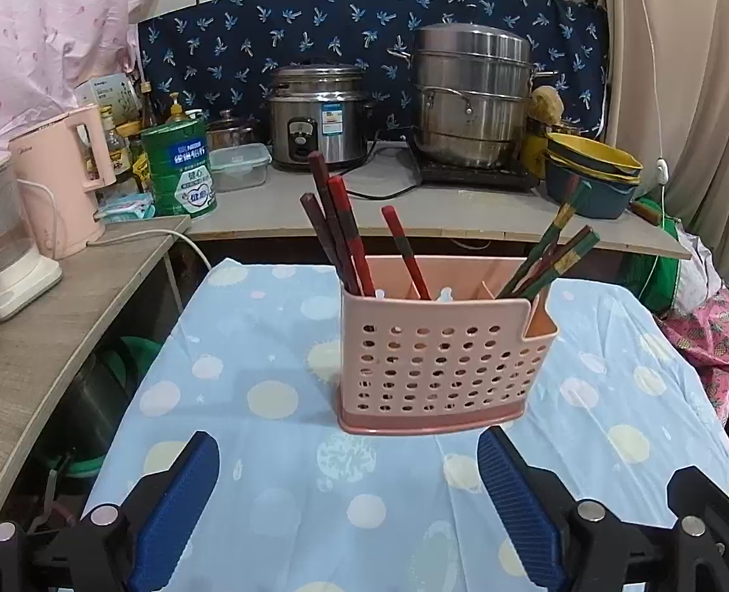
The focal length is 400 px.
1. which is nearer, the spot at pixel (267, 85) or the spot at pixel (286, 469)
The spot at pixel (286, 469).
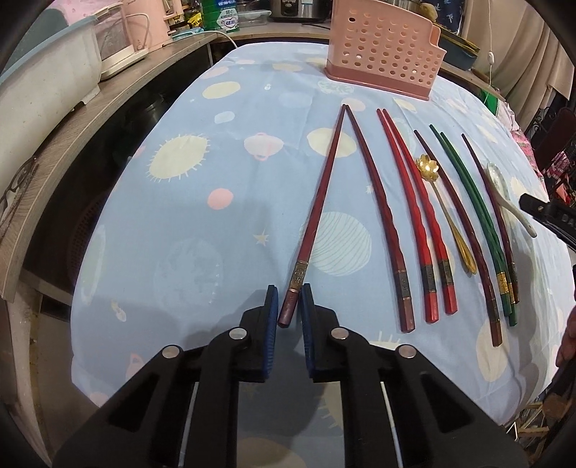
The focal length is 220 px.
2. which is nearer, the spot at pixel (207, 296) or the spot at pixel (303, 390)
The spot at pixel (303, 390).
